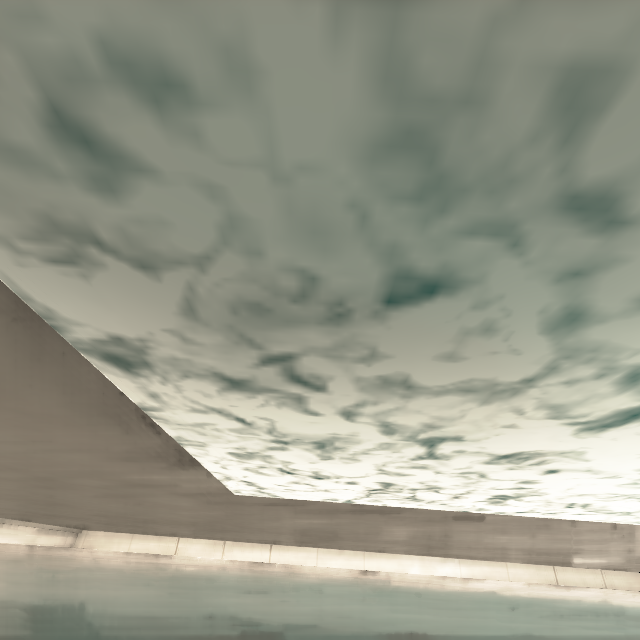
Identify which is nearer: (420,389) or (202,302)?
(202,302)

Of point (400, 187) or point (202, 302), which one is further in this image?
point (202, 302)

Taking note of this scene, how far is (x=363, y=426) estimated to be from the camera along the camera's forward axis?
19.9 centimetres

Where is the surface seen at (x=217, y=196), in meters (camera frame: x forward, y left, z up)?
(0.078, 0.022, 0.027)

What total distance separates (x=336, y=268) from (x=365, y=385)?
0.243ft

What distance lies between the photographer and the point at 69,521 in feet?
5.230

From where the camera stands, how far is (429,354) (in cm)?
12.8

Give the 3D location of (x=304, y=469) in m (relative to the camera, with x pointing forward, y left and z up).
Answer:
(0.300, 0.013, -0.124)

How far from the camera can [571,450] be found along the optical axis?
0.211 meters

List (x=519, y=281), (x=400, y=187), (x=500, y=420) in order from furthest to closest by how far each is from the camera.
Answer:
(x=500, y=420), (x=519, y=281), (x=400, y=187)

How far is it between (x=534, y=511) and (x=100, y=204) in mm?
498

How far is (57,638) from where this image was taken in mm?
74

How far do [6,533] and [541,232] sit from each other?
257.0 centimetres

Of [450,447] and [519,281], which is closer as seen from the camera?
[519,281]

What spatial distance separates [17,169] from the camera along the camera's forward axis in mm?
75

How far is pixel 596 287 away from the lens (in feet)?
0.308

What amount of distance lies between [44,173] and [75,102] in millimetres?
21

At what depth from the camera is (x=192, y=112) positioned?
0.208 feet

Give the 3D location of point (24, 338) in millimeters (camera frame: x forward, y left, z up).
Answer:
(181, 148, -9)

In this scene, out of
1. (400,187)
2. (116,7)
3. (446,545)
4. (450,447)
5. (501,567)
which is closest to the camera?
(116,7)

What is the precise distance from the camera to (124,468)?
45.8 cm

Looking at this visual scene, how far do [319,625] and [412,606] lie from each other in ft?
0.376

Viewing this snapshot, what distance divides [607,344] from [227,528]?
1.463 meters
